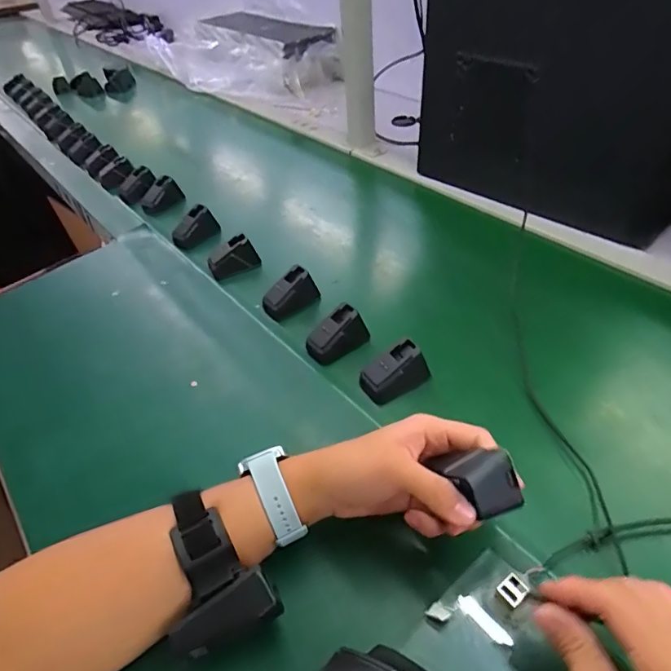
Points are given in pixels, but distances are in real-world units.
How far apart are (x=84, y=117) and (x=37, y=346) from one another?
3.289 ft

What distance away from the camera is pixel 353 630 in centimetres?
37.0

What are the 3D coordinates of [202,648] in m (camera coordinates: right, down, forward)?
(-0.086, 0.202, 0.321)

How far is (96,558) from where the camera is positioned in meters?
0.34

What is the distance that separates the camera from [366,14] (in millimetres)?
881

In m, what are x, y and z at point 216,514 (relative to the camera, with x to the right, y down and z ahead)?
(-0.085, 0.128, 0.355)

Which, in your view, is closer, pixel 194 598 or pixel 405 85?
pixel 194 598

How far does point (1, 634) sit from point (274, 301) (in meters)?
0.40

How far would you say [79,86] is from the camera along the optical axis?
132.2 centimetres

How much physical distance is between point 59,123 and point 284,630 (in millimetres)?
1180

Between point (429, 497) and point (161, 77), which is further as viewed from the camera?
point (161, 77)

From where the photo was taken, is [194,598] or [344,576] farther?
[344,576]

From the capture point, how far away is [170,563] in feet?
1.10

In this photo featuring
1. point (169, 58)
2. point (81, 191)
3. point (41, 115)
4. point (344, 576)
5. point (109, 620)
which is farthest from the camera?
point (169, 58)

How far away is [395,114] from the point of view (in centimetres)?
103.6

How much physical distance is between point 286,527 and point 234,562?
4.3 centimetres

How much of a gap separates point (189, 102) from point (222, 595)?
1296mm

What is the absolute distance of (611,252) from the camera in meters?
0.63

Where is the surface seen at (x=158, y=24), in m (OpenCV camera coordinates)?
(-0.655, -1.153, 1.844)

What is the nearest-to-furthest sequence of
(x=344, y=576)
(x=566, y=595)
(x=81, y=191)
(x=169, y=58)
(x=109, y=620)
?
(x=566, y=595) → (x=109, y=620) → (x=344, y=576) → (x=81, y=191) → (x=169, y=58)

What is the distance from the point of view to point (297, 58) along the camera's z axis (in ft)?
3.92

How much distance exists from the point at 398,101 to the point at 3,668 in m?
1.04

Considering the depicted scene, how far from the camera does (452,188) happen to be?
0.77 meters
